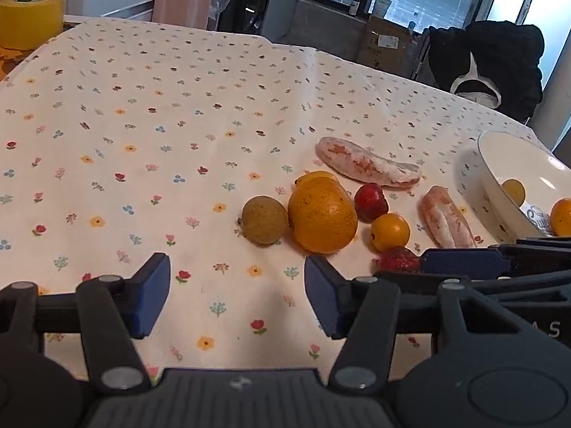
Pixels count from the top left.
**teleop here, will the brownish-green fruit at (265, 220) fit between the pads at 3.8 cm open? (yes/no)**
yes

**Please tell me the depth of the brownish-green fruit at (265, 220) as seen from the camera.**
Somewhere near 0.217 m.

